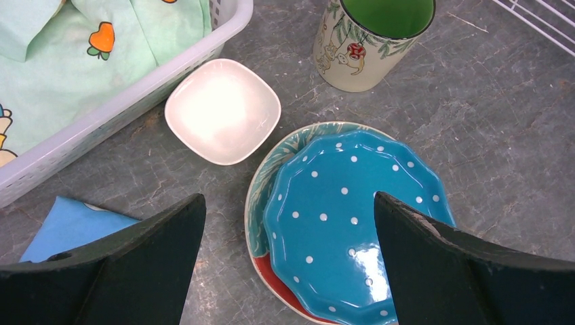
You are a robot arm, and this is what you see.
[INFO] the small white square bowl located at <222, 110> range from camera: 31.9 centimetres
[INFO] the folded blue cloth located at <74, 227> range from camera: 28.0 centimetres
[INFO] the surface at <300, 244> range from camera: 29.7 centimetres
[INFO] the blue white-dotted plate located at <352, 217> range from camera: 30.9 centimetres
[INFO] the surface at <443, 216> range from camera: 30.8 centimetres
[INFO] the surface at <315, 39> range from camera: 35.9 centimetres
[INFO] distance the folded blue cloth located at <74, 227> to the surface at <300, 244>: 21.9 centimetres
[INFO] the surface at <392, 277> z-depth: 12.1 centimetres
